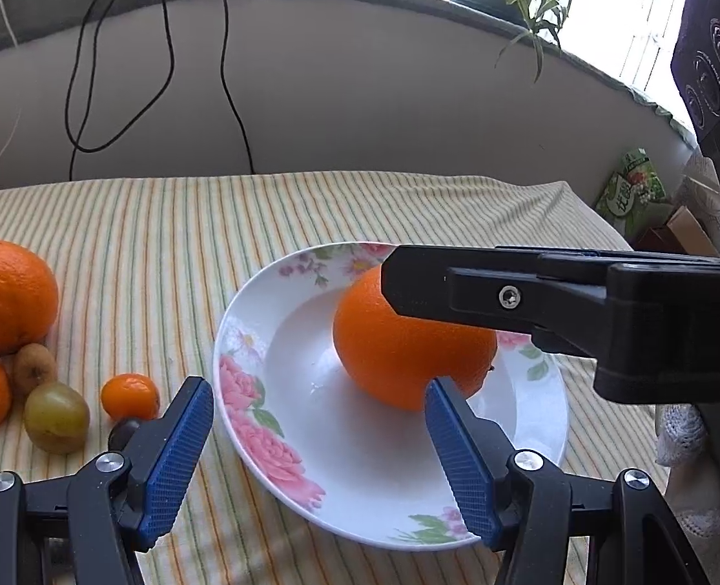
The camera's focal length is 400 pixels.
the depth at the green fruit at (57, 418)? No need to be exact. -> approx. 5 inches
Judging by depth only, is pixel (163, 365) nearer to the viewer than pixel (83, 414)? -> no
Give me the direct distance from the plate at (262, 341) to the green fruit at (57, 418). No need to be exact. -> approx. 4 inches
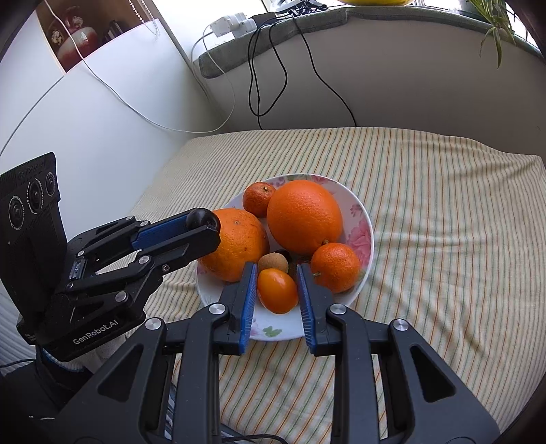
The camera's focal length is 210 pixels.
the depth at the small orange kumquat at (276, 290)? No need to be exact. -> approx. 5 inches
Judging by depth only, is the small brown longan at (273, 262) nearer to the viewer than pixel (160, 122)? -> yes
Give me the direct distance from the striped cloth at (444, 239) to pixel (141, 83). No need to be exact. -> approx. 26 inches
